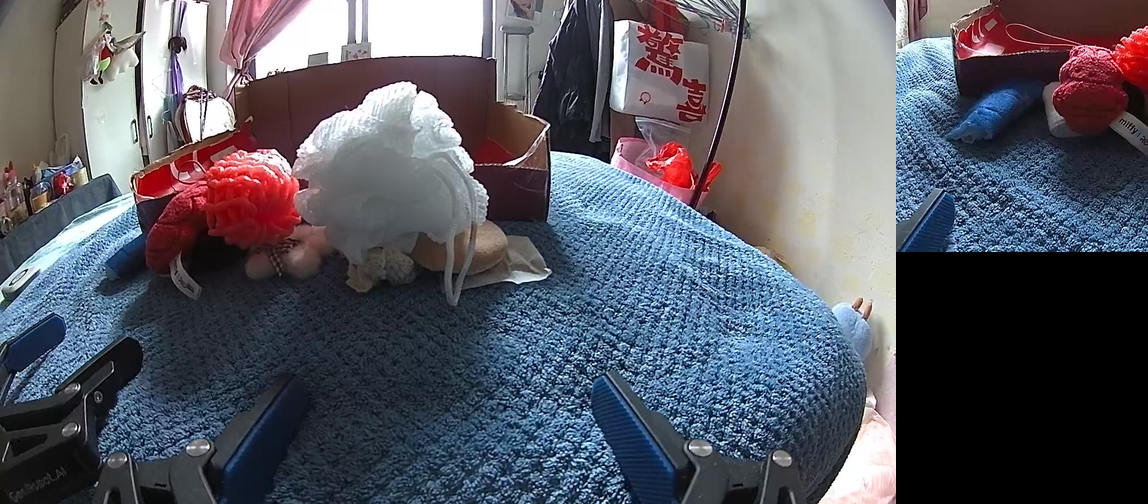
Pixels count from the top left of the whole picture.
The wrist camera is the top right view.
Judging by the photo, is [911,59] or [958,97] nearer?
[958,97]

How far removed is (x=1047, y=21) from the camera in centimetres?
44.1

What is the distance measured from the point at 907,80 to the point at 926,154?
0.179m

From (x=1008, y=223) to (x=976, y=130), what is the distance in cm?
7.0

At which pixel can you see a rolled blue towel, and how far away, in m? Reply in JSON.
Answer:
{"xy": [992, 110], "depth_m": 0.176}

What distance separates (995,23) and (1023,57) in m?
0.206

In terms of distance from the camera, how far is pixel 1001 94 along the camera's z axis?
19.2 cm

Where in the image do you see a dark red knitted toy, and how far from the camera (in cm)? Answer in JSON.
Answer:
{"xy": [1091, 93], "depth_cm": 15.4}

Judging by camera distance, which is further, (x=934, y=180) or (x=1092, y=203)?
(x=934, y=180)

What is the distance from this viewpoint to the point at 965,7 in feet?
6.286

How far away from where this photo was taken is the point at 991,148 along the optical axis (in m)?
0.170

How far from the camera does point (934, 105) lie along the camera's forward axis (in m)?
0.225

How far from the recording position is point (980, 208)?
12.4 centimetres

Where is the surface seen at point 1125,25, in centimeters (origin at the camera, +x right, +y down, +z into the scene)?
(17.9, -18.0, 43.0)

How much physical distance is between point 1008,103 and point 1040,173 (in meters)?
0.059

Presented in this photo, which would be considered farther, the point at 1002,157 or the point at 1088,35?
the point at 1088,35

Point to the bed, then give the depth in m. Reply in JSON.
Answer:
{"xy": [1023, 230], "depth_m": 0.110}

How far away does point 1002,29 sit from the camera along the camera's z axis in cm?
38.9

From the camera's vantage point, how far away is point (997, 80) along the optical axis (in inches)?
8.98

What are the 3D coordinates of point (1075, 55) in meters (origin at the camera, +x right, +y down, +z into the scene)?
(0.037, -0.050, 0.185)
